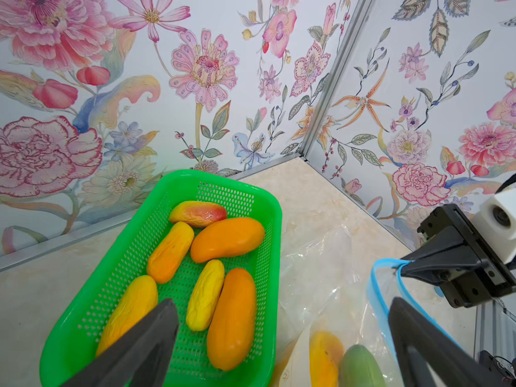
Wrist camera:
In this wrist-cam shot, is the green basket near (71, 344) right of the fingers?
(A) Yes (B) No

B

what's the forward distance to the green basket from the fingertips along the gripper's axis
(A) 0.9 in (B) 3.4 in (C) 1.7 in (D) 0.5 in

B

